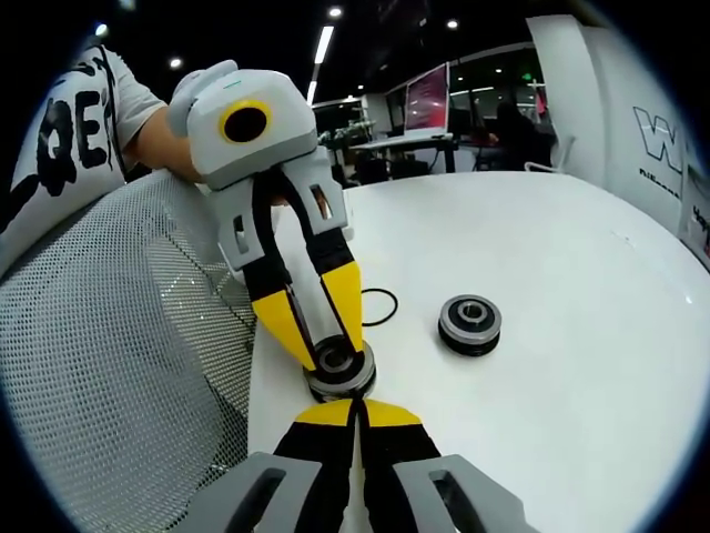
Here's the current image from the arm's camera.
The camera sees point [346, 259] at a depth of 13 cm.
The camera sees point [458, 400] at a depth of 11 cm.
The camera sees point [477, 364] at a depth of 13 cm.
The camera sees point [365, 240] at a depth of 29 cm.
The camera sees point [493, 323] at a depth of 13 cm.
